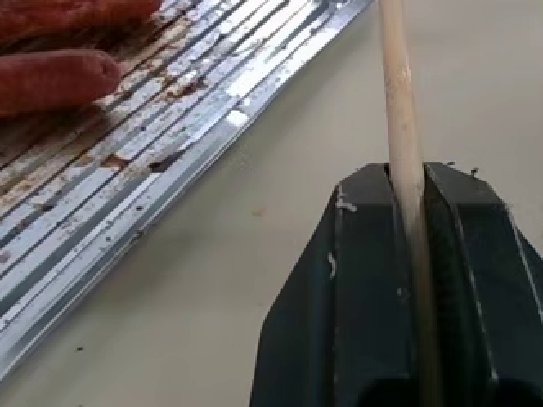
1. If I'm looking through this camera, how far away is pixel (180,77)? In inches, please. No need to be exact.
I'd say 8 inches.
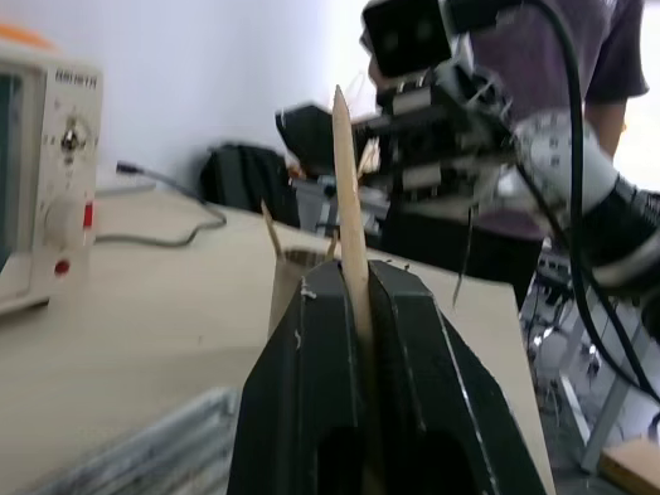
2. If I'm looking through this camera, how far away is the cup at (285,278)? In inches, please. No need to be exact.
I'd say 14 inches.
